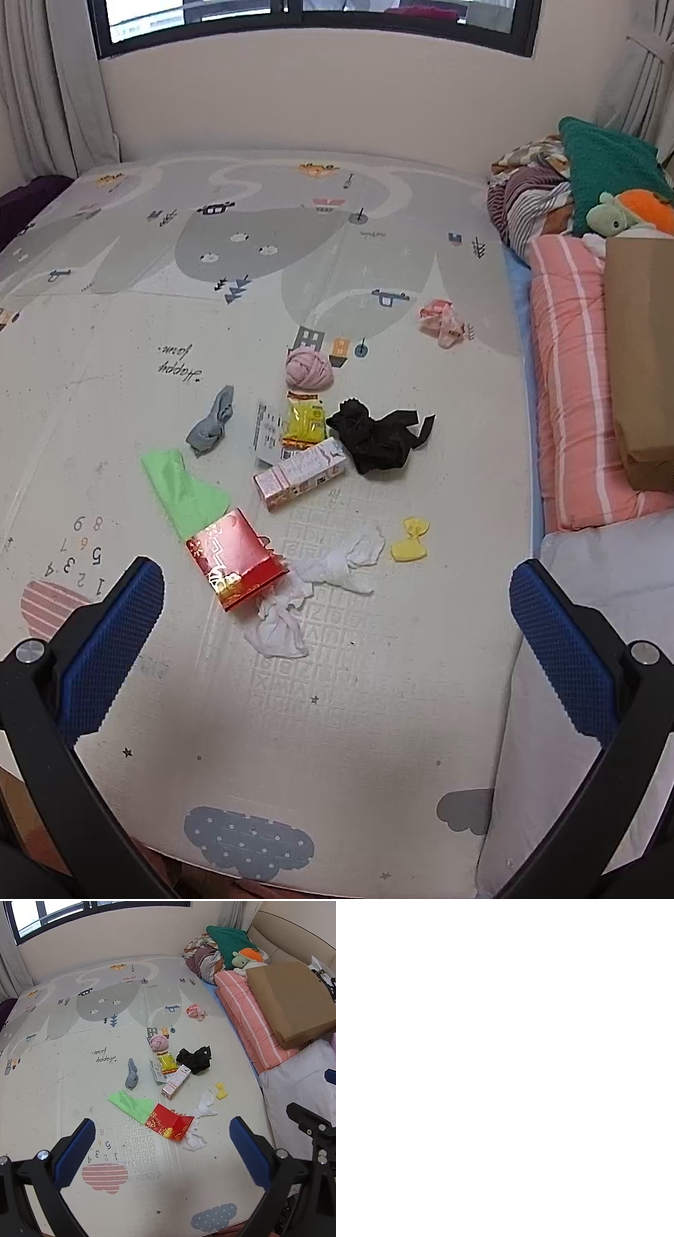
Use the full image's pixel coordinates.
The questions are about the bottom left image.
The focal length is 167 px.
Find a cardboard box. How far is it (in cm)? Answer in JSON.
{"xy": [294, 1000], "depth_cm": 41.9}
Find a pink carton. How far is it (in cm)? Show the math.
Pixel: (176, 1081)
Opposite edges: (164, 1096), (186, 1066)
Apparent span = sqrt((186 - 164)^2 + (1096 - 1066)^2) = 37 px
Actual span ≈ 12.8 cm
Depth = focal length * actual span / apparent span = 167 * 12.8 / 37 = 57.8 cm
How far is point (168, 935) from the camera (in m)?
1.017
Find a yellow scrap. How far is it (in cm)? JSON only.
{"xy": [221, 1090], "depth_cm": 59.0}
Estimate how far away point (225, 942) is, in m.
0.770
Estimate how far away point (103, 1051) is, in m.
0.665
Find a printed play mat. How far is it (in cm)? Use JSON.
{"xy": [52, 1065], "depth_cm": 62.9}
